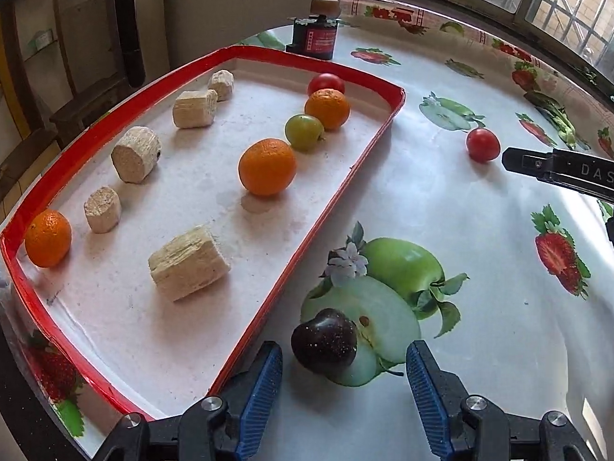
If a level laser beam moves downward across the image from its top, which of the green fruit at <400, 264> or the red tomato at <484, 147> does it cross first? The red tomato.
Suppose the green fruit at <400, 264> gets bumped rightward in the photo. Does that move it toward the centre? No.
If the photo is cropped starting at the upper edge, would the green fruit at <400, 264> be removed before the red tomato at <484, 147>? No.
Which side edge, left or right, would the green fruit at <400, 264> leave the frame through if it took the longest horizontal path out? Left.
